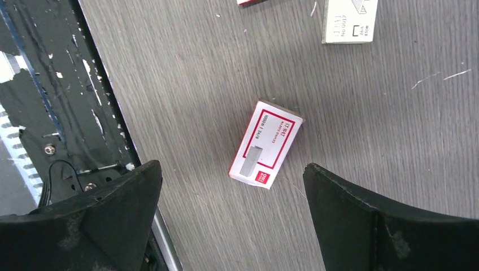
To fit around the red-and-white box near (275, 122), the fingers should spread 3.6 cm.
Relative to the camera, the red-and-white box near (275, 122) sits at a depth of 18.6 cm.
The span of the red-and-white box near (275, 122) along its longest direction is 6.8 cm.
